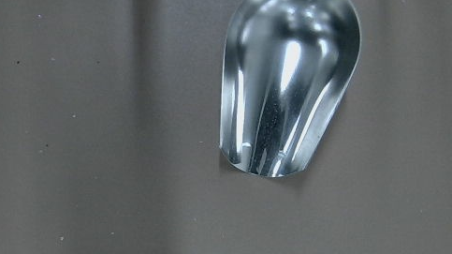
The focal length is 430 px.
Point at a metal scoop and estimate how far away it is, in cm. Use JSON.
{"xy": [293, 38], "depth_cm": 32.0}
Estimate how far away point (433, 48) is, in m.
0.345
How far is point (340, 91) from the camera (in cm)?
31.8
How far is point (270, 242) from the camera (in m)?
0.350
